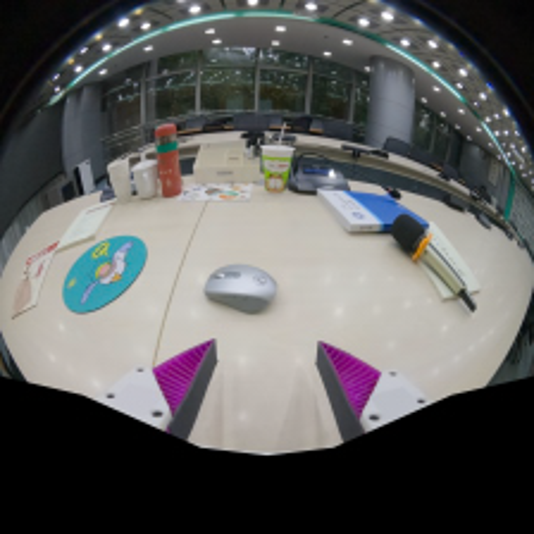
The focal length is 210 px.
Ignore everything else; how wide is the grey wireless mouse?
approx. 5.7 cm
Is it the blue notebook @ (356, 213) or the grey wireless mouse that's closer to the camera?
the grey wireless mouse
